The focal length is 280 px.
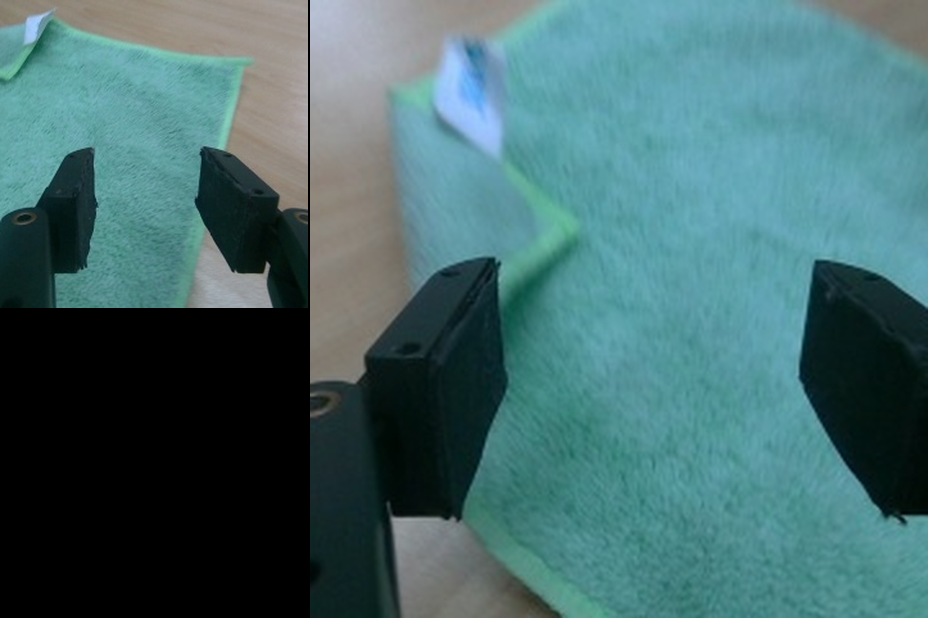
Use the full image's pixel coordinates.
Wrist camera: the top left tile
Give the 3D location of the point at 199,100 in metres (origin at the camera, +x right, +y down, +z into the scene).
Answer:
(0.032, -0.038, 0.205)

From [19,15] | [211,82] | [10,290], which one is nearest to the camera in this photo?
[10,290]

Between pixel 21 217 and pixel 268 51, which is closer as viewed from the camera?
pixel 21 217

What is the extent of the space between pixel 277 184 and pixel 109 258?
102 millimetres

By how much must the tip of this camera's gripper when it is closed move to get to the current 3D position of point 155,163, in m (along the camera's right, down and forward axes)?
(0.004, -0.003, 0.058)

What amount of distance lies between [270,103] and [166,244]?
5.02 inches

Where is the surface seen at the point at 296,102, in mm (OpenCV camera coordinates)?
(99, -37, 207)

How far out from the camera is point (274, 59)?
0.236m

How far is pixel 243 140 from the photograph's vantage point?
0.603 ft

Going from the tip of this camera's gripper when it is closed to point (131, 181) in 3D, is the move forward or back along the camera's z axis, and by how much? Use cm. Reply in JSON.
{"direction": "forward", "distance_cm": 4.9}

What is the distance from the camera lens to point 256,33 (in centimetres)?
25.9

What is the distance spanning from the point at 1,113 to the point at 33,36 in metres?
0.081

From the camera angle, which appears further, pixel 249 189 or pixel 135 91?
pixel 135 91

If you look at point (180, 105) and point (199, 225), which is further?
point (180, 105)

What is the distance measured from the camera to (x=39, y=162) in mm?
167

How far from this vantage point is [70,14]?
275 mm

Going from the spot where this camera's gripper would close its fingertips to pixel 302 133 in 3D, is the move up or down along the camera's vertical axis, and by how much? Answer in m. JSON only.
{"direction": "up", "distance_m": 0.021}

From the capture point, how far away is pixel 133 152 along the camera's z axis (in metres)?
0.175

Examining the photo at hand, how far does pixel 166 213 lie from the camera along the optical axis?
0.496ft

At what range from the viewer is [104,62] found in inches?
9.02

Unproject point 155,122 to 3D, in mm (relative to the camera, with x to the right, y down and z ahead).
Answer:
(1, -21, 190)

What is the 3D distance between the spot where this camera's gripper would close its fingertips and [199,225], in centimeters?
5.3

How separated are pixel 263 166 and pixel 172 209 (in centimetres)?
6.3

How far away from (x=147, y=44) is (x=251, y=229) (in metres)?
0.208

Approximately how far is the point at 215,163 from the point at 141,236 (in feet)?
0.219

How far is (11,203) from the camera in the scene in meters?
0.150

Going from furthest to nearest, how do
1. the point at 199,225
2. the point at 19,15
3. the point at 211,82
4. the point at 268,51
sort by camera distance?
the point at 19,15, the point at 268,51, the point at 211,82, the point at 199,225
